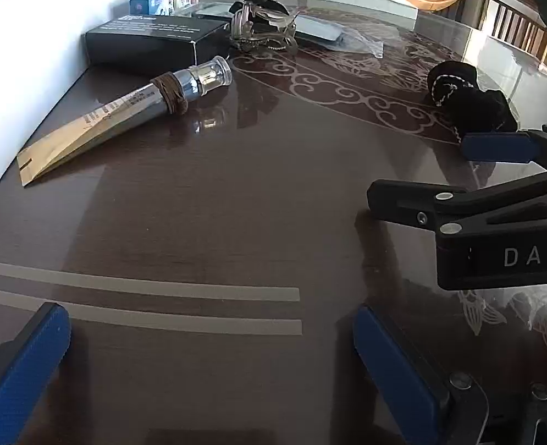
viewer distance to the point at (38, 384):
7.2 cm
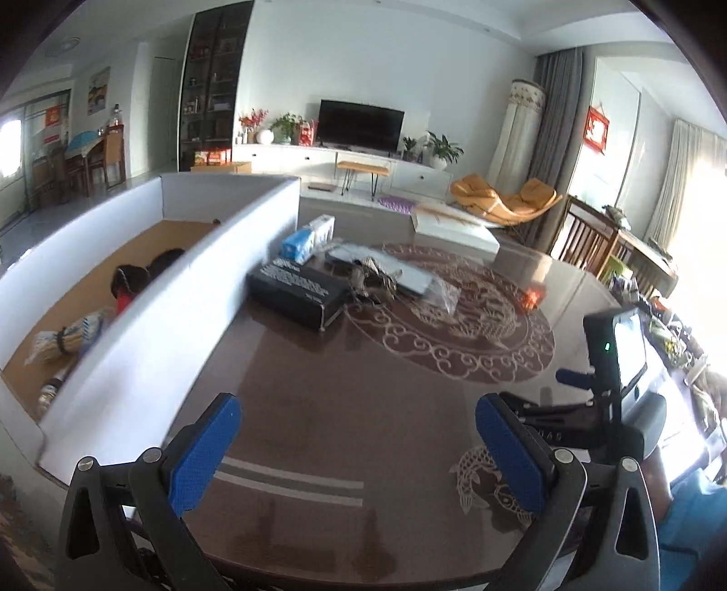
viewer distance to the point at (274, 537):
13.7 cm
